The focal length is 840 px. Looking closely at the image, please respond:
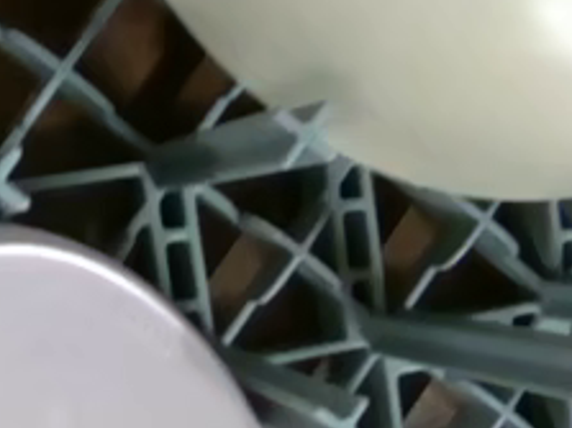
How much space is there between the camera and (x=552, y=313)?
0.257 metres

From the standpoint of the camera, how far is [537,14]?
15.9cm

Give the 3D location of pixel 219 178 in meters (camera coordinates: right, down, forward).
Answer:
(-0.016, -0.008, 0.192)

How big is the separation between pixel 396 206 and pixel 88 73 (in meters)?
0.092

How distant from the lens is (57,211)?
0.672 ft

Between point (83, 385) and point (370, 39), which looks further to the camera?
point (370, 39)

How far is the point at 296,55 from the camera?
0.173 meters

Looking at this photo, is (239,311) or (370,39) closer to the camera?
(370,39)

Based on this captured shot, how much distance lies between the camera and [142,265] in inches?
8.39

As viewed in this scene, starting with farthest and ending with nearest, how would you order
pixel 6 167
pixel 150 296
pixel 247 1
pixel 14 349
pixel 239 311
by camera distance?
pixel 239 311
pixel 6 167
pixel 247 1
pixel 150 296
pixel 14 349

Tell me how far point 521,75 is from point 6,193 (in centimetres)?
10.9

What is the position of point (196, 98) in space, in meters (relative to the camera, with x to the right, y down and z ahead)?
(-0.024, -0.030, 0.222)

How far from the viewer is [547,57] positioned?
6.49 inches

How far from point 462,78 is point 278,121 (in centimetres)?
3.4

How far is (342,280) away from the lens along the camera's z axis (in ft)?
0.760

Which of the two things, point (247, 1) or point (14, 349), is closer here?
point (14, 349)

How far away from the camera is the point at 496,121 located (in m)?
0.175

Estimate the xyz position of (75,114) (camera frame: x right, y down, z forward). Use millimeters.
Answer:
(-53, -26, 208)

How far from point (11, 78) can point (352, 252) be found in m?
0.102

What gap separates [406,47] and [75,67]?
0.086 metres

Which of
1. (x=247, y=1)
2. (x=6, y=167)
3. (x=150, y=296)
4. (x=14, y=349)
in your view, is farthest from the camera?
(x=6, y=167)

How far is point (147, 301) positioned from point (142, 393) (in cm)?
1.7

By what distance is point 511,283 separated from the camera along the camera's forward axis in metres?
0.261
